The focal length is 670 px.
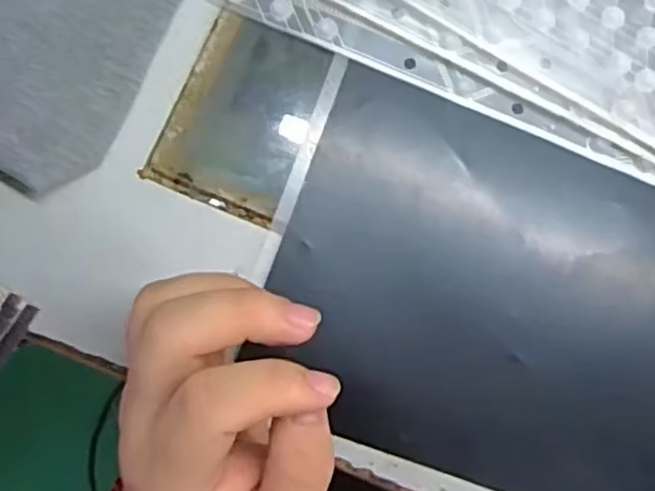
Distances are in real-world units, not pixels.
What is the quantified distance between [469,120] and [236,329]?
16.3cm

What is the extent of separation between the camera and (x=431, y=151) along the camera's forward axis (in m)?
0.311

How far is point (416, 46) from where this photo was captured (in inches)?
12.23

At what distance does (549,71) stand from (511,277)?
0.099m

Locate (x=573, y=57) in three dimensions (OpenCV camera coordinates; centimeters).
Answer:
(11.7, -8.9, 30.8)

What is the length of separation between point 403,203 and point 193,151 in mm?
101

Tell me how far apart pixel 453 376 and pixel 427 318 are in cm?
2.8

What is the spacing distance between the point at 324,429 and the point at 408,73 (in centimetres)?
16.9

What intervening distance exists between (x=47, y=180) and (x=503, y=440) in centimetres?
23.0

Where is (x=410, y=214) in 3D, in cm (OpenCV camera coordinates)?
(3.9, -1.5, 31.1)

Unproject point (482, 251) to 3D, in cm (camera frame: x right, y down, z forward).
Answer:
(7.3, 0.2, 31.1)

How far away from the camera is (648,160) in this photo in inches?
12.25

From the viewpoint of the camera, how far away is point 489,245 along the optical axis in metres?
0.311

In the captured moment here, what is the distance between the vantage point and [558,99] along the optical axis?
0.310 metres

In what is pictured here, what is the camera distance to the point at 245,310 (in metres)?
0.210

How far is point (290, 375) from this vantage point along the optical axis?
0.210 meters

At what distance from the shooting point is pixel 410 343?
0.310m

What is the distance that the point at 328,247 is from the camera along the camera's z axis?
306mm
